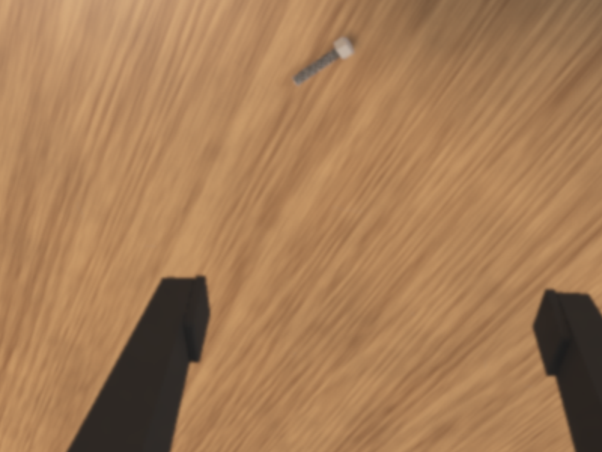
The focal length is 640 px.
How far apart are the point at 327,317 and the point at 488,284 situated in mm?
77

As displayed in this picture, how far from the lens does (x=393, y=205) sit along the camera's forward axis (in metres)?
0.264

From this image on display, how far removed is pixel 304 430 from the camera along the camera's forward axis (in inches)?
14.51

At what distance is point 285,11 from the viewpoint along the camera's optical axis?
21.5 cm

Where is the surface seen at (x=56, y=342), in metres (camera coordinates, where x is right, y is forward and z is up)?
(-0.123, 0.328, -0.058)

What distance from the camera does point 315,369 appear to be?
13.15 inches

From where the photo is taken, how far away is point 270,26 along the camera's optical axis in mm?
218

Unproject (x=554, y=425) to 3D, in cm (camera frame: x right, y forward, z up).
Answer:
(14.3, 35.7, -11.3)

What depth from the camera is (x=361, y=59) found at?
224mm

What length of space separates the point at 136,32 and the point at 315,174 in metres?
0.085

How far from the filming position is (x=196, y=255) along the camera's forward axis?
0.287 meters

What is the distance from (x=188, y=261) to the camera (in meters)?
0.289
